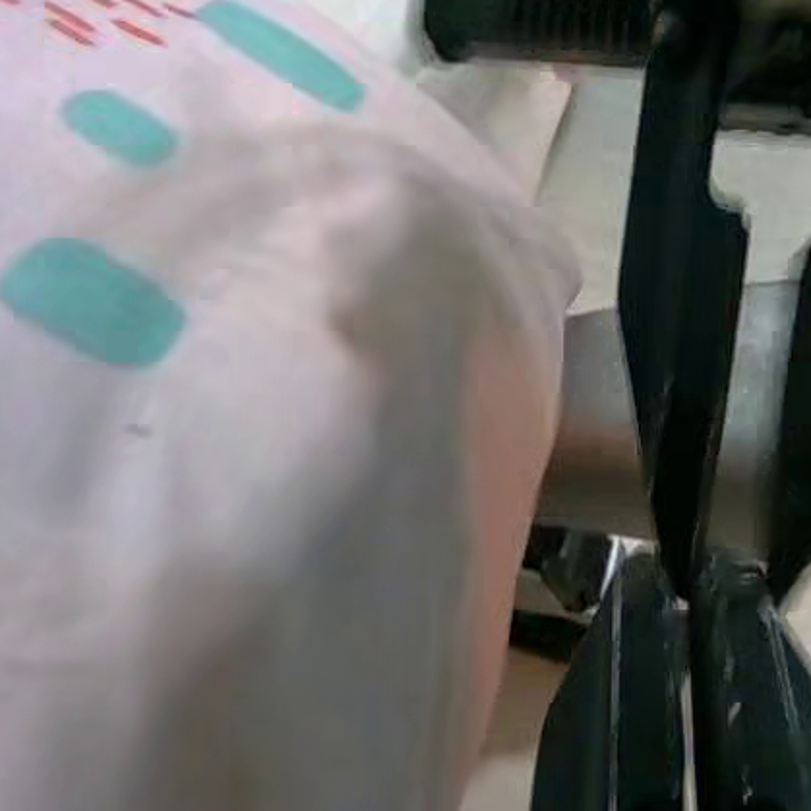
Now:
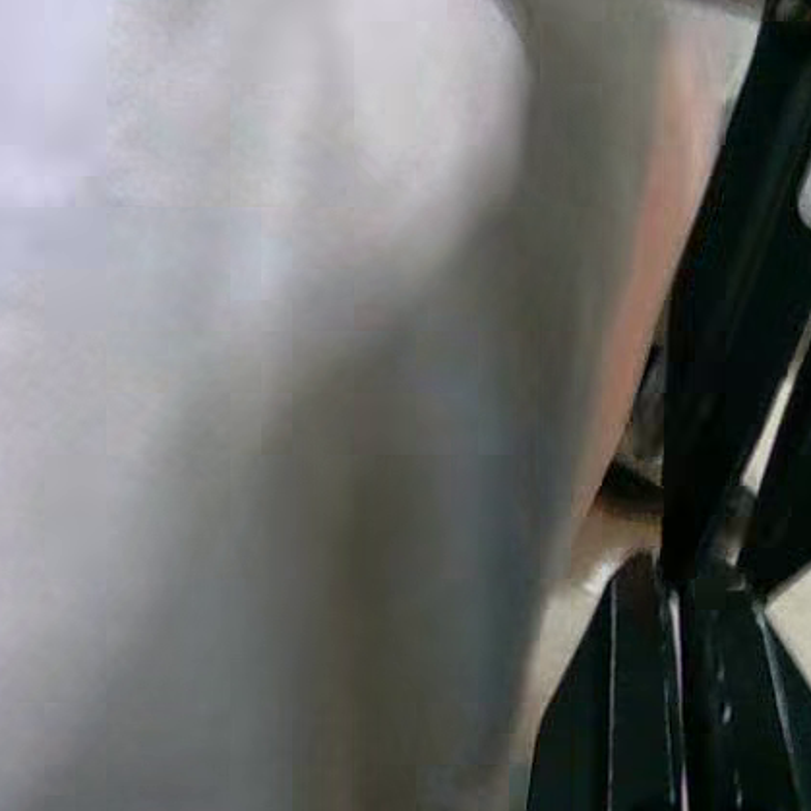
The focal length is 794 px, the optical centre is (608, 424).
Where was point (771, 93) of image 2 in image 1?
moved
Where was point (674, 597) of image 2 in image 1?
on the gripper
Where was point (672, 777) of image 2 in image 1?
on the gripper
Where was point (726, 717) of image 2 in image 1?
on the gripper
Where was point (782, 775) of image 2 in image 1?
on the gripper
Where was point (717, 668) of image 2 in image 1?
on the gripper
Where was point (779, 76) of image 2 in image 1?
moved
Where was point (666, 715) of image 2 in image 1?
on the gripper
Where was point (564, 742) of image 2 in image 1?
on the gripper
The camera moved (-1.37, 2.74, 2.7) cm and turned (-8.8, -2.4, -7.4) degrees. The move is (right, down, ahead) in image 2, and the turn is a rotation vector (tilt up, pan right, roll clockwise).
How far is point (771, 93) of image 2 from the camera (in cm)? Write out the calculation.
Same point in image 1: it moved, so can't triangulate
Depth by eye ~ 8.8 cm
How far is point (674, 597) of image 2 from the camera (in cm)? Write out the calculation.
Same point in image 1: it moves with the camera, so can't triangulate
Depth by eye ~ 8.8 cm
